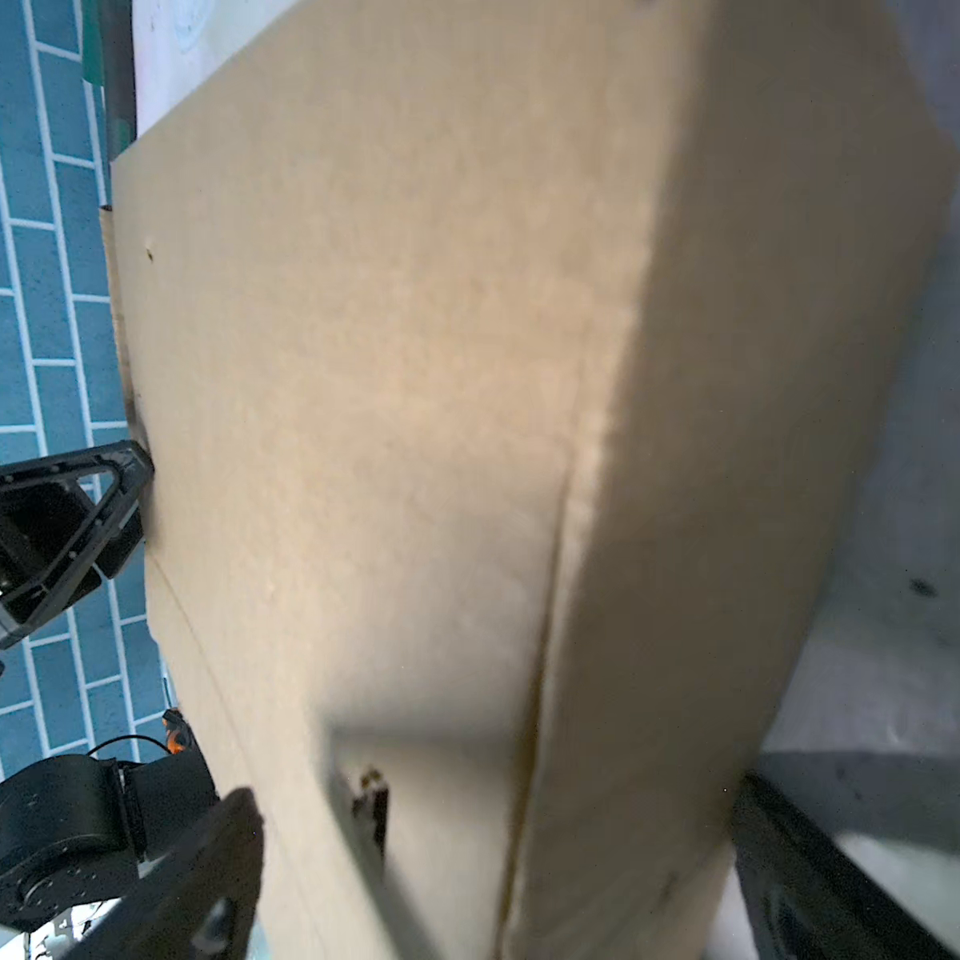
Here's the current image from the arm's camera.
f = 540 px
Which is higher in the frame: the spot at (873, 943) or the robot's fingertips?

the robot's fingertips

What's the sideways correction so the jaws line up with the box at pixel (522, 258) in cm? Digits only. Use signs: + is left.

-0.3

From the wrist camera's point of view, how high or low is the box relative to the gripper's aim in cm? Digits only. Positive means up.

+8.4

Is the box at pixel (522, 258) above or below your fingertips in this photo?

above

